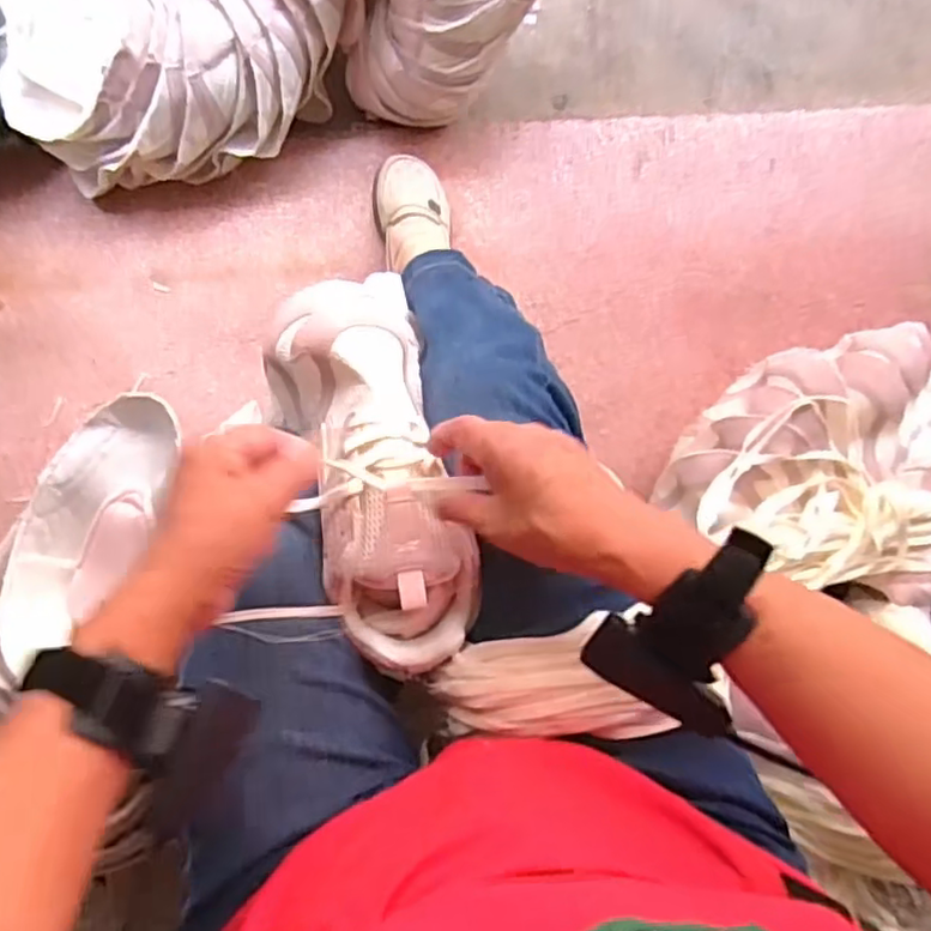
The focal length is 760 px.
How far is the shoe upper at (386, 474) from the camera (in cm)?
50.4
